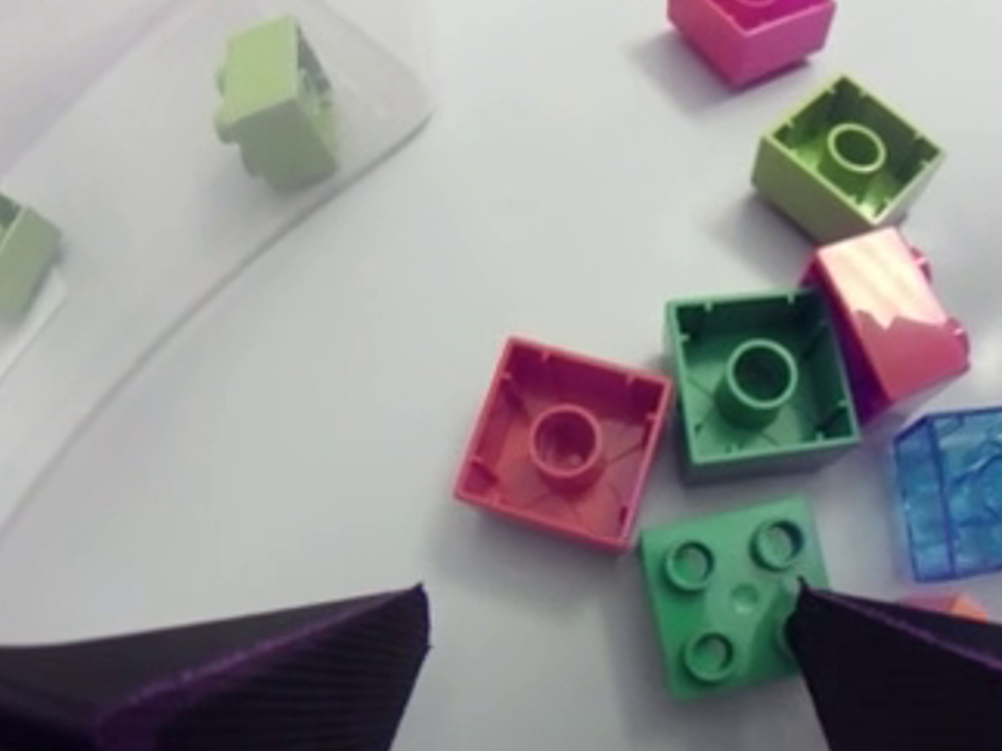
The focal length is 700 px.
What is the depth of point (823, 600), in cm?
9.7
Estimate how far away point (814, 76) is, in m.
0.170
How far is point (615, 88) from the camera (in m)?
0.170
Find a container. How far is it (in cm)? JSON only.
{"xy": [116, 200], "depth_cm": 16.8}
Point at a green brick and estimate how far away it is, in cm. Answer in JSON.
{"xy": [733, 581], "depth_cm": 12.0}
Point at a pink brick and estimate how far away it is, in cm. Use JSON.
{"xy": [569, 442], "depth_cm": 13.1}
